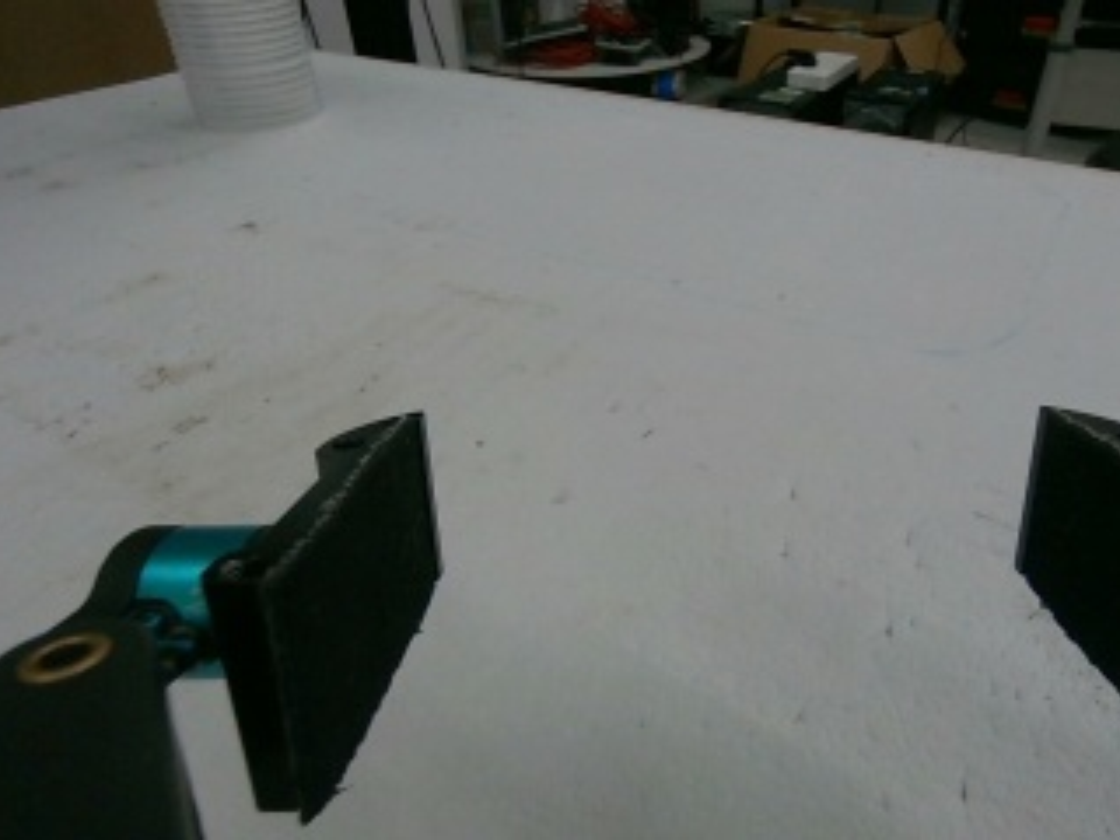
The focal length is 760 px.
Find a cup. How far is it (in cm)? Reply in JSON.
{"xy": [236, 40], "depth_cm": 40.1}
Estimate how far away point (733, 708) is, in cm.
13.9
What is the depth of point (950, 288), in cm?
26.5
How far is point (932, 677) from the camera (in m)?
0.14
